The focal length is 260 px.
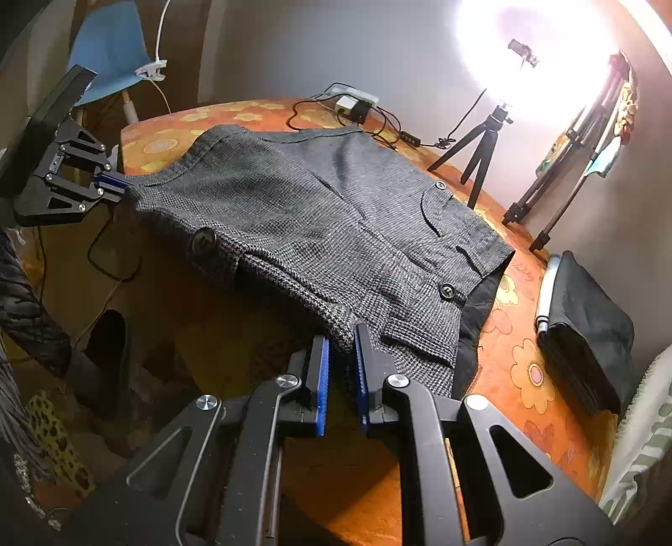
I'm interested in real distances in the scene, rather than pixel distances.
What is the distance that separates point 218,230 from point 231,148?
184mm

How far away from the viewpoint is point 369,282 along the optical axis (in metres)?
0.200

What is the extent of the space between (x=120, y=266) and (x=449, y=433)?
2.590ft

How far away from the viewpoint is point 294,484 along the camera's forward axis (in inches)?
4.79

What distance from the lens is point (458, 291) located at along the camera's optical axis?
23.5 centimetres

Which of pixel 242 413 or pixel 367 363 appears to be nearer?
pixel 242 413

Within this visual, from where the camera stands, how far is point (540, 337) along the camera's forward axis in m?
0.266

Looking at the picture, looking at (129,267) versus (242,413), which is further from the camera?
(129,267)

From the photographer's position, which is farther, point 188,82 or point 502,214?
point 188,82

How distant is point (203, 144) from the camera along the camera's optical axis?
0.260m

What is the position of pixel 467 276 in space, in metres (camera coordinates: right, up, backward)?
(0.156, -0.014, -0.281)

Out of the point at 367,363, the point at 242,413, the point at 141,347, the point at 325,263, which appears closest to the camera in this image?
the point at 242,413

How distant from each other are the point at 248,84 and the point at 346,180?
115.5 centimetres

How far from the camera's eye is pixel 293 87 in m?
0.830

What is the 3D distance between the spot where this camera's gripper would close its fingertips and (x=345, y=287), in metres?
0.065

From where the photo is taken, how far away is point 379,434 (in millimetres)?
64

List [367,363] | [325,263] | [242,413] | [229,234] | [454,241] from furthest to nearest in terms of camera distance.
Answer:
[454,241], [325,263], [229,234], [367,363], [242,413]

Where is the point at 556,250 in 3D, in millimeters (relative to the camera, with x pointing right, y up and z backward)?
(514, 34, -445)

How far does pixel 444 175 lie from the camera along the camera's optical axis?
1.649 feet

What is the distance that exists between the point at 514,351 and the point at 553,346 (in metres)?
0.082

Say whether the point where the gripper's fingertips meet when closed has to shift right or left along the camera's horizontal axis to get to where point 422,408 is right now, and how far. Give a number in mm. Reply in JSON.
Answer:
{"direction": "right", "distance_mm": 23}

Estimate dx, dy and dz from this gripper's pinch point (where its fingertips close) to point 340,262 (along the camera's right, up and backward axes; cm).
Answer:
(0.2, 3.9, -7.4)

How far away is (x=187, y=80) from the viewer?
43.31 inches

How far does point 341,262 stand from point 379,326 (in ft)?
0.196

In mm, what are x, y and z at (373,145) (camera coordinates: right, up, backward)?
(66, 216, -429)

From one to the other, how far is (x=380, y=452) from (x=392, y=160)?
1.348 feet

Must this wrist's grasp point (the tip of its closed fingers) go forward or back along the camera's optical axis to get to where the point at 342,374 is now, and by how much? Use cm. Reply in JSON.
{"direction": "back", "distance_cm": 2.0}
